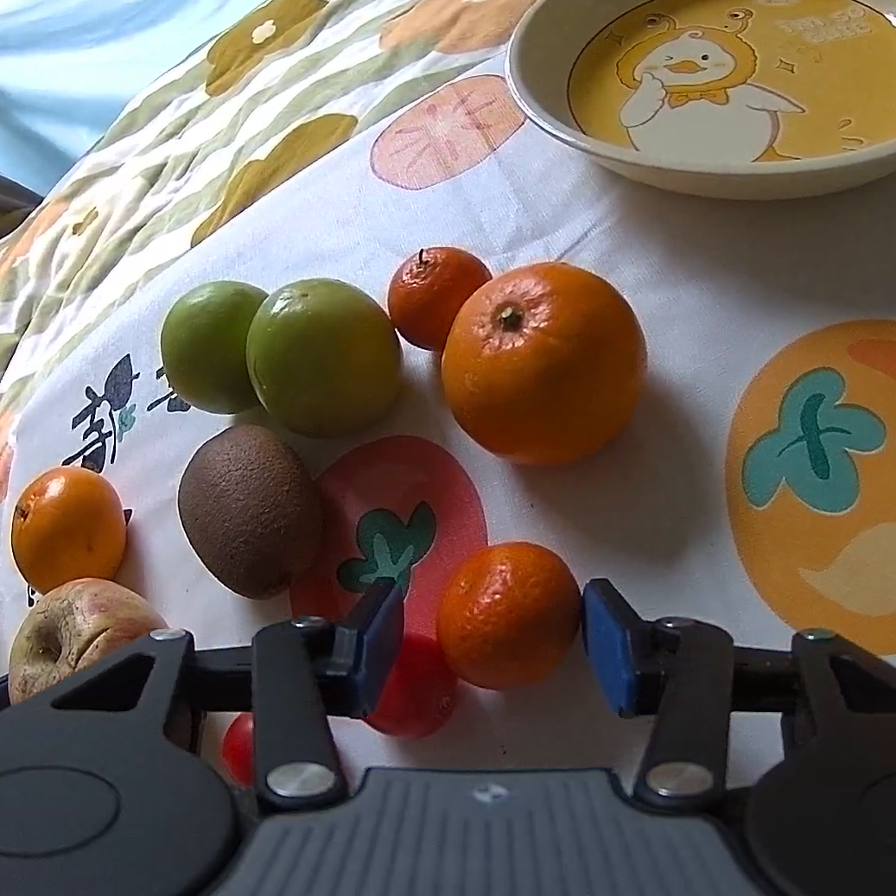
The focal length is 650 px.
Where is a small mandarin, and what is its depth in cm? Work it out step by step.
Location: (507, 614)
Edge pixels: (508, 542), (508, 689)
Span in pixels = 689 - 542 = 147 px
True span ≈ 3.7 cm
Depth = focal length · true span / span in pixels = 650 · 3.7 / 147 = 16.4 cm
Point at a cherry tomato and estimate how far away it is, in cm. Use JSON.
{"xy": [412, 688], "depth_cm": 16.0}
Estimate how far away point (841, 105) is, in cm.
19.7
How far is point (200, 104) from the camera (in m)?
0.911
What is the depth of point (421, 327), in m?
0.211
